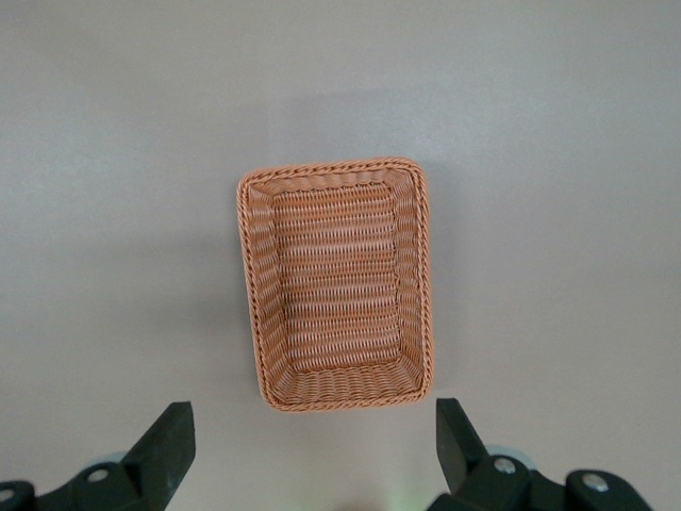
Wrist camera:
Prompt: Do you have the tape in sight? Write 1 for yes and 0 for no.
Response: 0

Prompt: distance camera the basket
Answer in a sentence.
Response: The basket sits about 543 millimetres away.

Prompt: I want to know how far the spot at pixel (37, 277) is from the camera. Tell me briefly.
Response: Close to 612 millimetres.

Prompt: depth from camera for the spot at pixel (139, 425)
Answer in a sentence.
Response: It's about 654 millimetres away.

